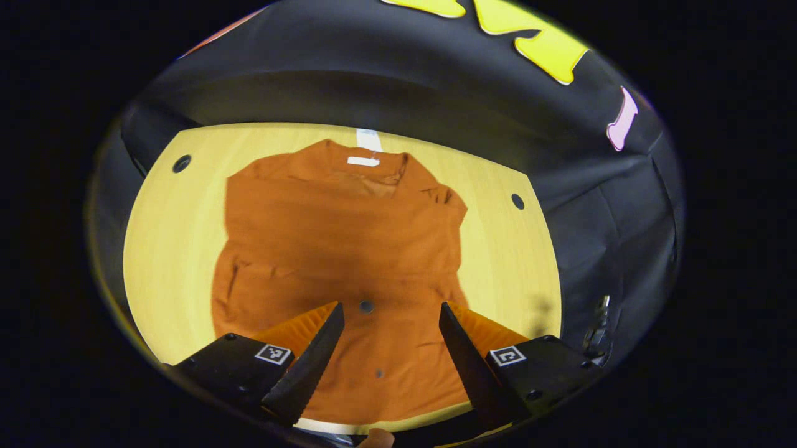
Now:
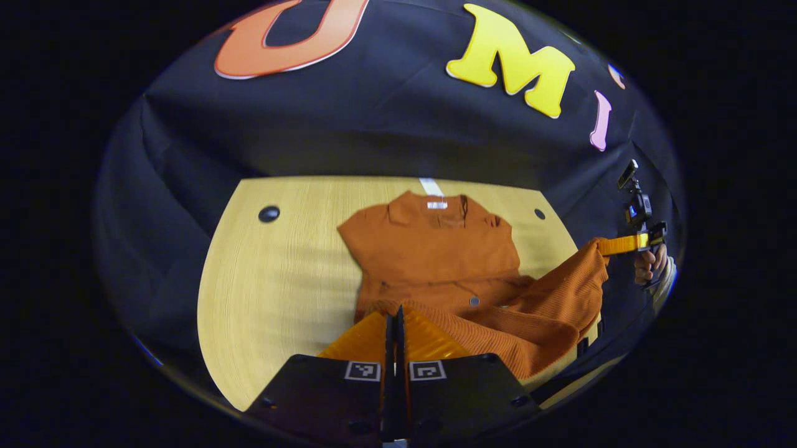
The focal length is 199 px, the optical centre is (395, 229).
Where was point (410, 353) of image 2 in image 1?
on the gripper
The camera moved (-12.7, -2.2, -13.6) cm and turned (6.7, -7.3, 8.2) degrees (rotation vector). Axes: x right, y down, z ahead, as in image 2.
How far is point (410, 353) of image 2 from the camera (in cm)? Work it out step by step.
In image 1: it moves with the camera, so can't triangulate
Depth by eye ≈ 8.2 cm
